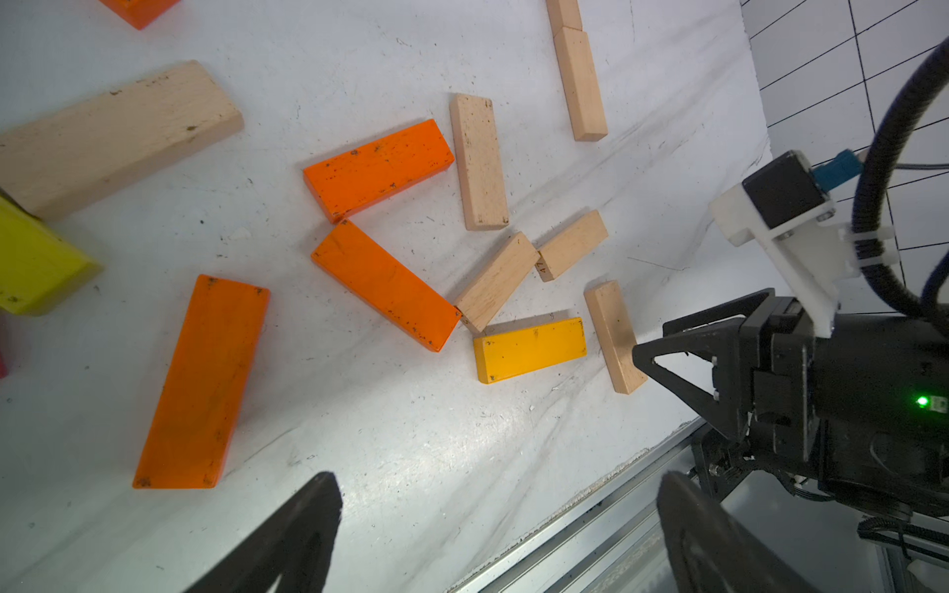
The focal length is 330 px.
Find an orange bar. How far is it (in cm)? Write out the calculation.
Position in the image: (351, 256)
Opposite edges: (327, 237), (450, 334)
Size in pixels = sqrt((450 - 327)**2 + (334 - 237)**2) = 157 px
Real size ~ 8.8 cm
Distance from the camera = focal length * real size / size in pixels = 330 * 8.8 / 157 = 18.5 cm
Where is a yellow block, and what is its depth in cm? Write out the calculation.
Position in the image: (515, 353)
Opposite edges: (526, 329), (534, 370)
Size in pixels = sqrt((534 - 526)**2 + (370 - 329)**2) = 42 px
Real size ~ 2.8 cm
Distance from the camera = focal length * real size / size in pixels = 330 * 2.8 / 42 = 22.0 cm
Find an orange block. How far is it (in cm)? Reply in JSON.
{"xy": [199, 404], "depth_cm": 15.2}
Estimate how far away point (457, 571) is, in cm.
21.5
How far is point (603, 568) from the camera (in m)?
0.27
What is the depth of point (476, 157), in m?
0.23
